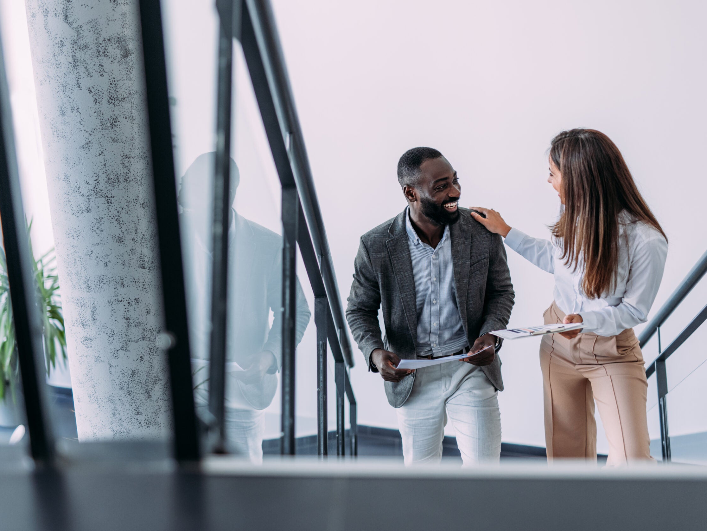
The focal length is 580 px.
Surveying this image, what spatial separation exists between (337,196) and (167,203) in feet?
11.3

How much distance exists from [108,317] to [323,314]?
38.0 inches

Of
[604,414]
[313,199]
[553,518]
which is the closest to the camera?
[553,518]

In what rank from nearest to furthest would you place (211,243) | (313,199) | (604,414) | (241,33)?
(211,243) → (241,33) → (313,199) → (604,414)

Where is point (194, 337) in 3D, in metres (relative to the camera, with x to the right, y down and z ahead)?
(-0.26, 0.12, 0.95)

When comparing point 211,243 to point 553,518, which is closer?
point 553,518

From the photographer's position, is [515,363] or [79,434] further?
[515,363]

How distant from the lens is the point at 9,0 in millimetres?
1575

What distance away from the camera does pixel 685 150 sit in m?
3.64

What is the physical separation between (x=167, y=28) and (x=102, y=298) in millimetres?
559

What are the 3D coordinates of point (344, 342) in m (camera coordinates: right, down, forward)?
(-0.04, 0.33, 2.48)

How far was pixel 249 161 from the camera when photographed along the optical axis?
1191mm

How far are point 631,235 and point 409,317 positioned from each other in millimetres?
801

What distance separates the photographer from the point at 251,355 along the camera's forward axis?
1236mm

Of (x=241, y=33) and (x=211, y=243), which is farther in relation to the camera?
(x=241, y=33)

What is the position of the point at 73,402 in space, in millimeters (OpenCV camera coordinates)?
(-578, 281, 1179)

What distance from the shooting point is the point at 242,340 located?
116 cm

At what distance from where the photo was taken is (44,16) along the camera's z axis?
1061mm

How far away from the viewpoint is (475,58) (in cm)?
388

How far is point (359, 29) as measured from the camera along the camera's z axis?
4.02 metres

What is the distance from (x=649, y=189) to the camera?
3.77 metres

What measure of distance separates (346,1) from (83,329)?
3532mm

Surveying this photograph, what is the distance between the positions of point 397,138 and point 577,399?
2.45 m
